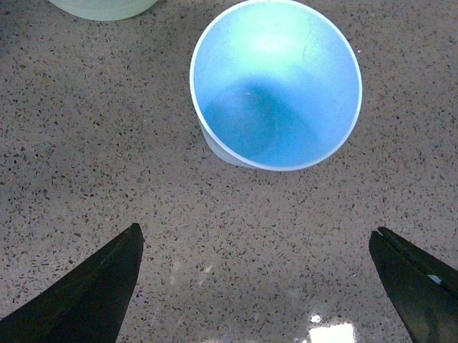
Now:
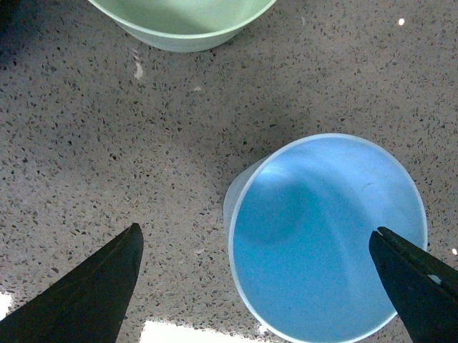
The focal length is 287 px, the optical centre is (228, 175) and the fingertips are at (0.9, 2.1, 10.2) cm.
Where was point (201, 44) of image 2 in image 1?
[135, 1]
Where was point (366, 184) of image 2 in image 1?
[304, 50]
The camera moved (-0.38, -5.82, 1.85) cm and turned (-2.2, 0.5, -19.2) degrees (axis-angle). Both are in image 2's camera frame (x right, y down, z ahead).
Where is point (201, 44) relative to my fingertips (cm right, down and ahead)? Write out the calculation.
Match in image 1: (135, 1)
Lens distortion: small
Without the rotation = (135, 1) rotated by (2.2, -0.5, 19.2) degrees = (196, -37)
Shift in y = -37 - 44 = -81 px
Pixels from centre = -37 - 175 = -212 px
Depth = (focal length * move down - pixels from centre * move ahead) / shift = (287 * (-5.82) - (-212) * 1.85) / (-81) = (-1670.34 - (-392.2)) / (-81) = -1278.14 / (-81) = 15.8 cm
Right of the camera = (x - centre x) * depth / focal length = (201 - 228) * 15.8 / 287 = -1.5 cm
Down from the camera = (y - centre y) * depth / focal length = (44 - 175) * 15.8 / 287 = -7.2 cm
From the fingertips = (right, down, depth) - fingertips = (-1.5, -7.2, 15.8) - (0.9, 2.1, 10.2) = (-2.4, -9.3, 5.6) cm
Between the fingers? no
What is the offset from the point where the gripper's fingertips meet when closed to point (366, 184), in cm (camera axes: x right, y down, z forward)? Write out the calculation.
Match in image 1: (304, 50)
Lens distortion: small
Without the rotation = (304, 50) rotated by (2.2, -0.5, 19.2) degrees = (342, 69)
Shift in y = 69 - 184 = -115 px
Pixels from centre = 69 - 175 = -106 px
Depth = (focal length * move down - pixels from centre * move ahead) / shift = (287 * (-5.82) - (-106) * 1.85) / (-115) = (-1670.34 - (-196.1)) / (-115) = -1474.24 / (-115) = 12.8 cm
Right of the camera = (x - centre x) * depth / focal length = (366 - 228) * 12.8 / 287 = 6.2 cm
Down from the camera = (y - centre y) * depth / focal length = (184 - 175) * 12.8 / 287 = 0.4 cm
From the fingertips = (right, down, depth) - fingertips = (6.2, 0.4, 12.8) - (0.9, 2.1, 10.2) = (5.3, -1.7, 2.6) cm
Between the fingers? no
